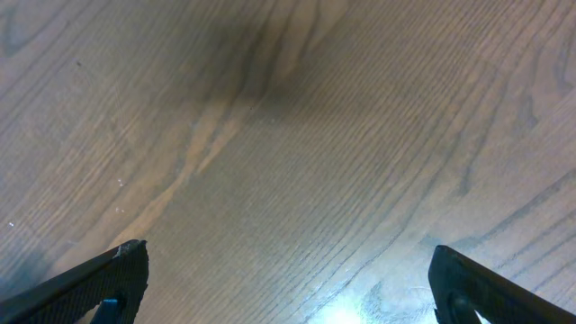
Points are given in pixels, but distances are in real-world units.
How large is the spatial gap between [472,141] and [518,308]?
21.1 cm

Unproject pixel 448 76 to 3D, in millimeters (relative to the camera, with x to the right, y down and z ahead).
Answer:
(137, -70, 242)

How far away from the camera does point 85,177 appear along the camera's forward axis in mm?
295

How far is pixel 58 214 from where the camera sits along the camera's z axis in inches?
11.76

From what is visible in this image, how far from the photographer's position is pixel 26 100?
0.311 m

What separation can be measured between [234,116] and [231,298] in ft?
0.547

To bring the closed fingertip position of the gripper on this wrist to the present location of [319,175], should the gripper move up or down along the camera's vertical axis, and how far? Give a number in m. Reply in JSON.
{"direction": "up", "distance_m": 0.022}

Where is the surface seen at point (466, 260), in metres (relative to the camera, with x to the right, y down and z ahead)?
(0.050, 0.027, 0.079)

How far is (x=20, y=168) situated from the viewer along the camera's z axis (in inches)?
12.15

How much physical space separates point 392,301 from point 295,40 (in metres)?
0.242

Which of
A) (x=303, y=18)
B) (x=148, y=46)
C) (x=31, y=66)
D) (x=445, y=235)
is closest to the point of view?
(x=445, y=235)

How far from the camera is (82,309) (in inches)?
2.66

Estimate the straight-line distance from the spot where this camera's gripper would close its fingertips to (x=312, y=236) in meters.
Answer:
0.166

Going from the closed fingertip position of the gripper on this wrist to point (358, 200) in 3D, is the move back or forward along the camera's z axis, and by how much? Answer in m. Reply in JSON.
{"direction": "forward", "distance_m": 0.156}

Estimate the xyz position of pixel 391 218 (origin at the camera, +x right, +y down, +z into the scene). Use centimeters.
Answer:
(9.0, 4.9, 24.6)

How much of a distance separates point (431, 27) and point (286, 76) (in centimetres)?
13.0

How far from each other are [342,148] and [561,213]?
17.6 centimetres

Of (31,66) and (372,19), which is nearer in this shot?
(372,19)

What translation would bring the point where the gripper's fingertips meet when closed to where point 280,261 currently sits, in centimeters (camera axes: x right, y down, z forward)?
(-0.4, 5.5, 16.5)

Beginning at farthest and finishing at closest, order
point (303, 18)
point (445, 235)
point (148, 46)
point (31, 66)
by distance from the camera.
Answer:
point (31, 66), point (148, 46), point (303, 18), point (445, 235)

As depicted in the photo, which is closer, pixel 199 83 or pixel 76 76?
pixel 199 83

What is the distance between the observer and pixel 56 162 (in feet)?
0.990

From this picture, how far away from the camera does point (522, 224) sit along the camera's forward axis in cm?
23.0

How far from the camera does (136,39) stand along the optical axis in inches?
11.48

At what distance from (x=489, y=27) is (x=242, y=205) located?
25.8 cm

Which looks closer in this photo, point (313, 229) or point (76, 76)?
point (313, 229)

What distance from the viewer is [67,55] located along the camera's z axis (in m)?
0.304
